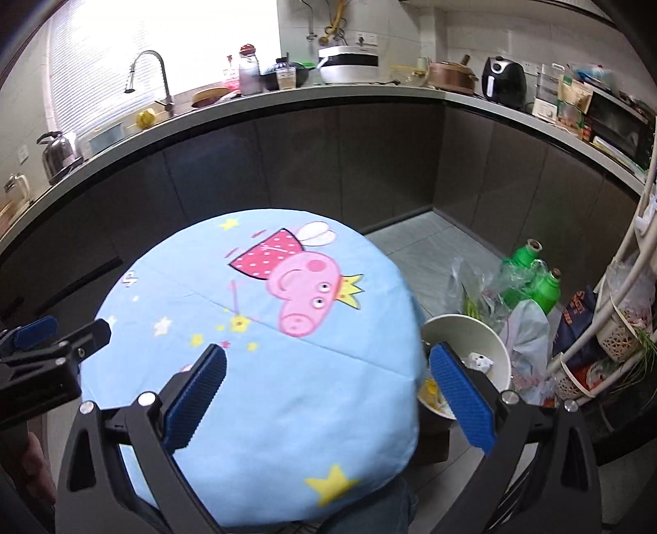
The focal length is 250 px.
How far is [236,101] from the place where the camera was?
2.204 feet

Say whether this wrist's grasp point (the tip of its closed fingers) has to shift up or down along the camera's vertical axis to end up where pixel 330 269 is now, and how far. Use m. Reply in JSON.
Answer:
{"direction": "up", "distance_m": 0.043}

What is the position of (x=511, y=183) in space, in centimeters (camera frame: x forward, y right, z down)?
(95.5, 89.7, -44.3)

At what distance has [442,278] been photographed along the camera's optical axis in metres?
1.139

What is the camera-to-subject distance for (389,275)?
369 mm

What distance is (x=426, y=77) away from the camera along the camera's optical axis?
1305 mm

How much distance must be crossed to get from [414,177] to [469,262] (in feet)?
1.856

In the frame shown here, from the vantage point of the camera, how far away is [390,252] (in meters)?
1.290

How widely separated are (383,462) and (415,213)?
4.960 feet

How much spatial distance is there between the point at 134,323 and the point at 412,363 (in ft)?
1.400

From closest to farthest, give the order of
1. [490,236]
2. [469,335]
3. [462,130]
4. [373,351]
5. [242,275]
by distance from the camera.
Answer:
[373,351] < [242,275] < [469,335] < [462,130] < [490,236]

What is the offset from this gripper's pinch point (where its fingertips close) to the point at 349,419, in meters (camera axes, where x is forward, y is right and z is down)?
(0.096, 0.019, 0.112)

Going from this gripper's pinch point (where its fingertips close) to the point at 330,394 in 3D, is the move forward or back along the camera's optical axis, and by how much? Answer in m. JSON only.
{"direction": "forward", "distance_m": 0.119}

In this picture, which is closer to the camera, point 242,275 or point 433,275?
point 242,275

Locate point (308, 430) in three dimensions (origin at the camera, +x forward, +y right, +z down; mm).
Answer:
(219, -22, 158)

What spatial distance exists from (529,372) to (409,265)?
77.0 cm

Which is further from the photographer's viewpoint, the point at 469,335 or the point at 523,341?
the point at 523,341

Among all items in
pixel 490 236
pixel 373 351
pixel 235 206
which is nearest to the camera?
pixel 373 351

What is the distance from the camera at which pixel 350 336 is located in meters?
0.300

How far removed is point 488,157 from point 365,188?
2.254 feet

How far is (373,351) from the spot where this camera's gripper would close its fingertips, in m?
0.169

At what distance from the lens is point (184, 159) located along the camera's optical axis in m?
0.709

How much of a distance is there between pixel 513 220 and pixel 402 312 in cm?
115.6

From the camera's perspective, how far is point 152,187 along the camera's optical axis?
0.699 m

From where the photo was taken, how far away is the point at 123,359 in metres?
0.273

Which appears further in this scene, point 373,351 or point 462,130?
point 462,130

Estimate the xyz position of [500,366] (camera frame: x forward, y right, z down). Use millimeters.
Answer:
(351, 303, 165)
